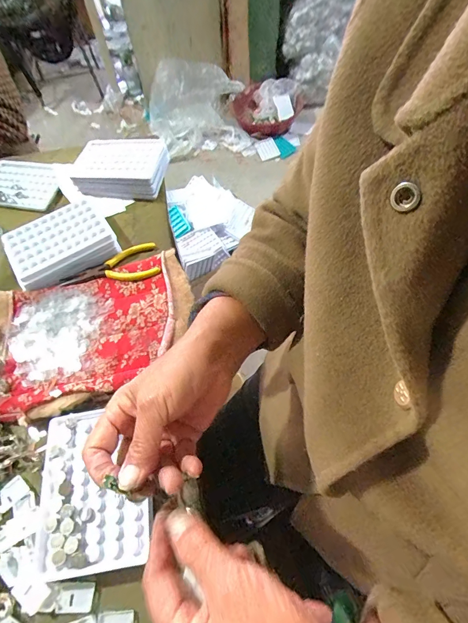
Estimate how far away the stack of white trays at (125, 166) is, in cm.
51.7
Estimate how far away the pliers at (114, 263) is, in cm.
43.8
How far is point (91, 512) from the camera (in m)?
0.298
